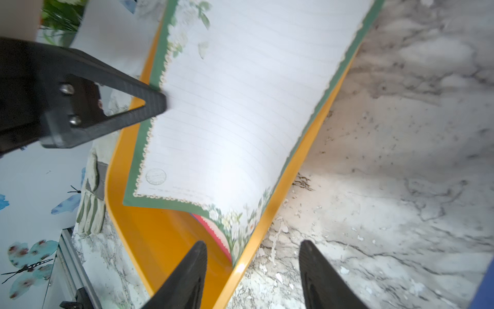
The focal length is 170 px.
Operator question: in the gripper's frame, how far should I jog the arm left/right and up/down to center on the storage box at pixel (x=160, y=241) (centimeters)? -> Shift 11.6 centimeters left and 10.7 centimeters down.
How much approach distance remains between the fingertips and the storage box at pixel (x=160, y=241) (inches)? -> 3.5 inches along the approach axis.
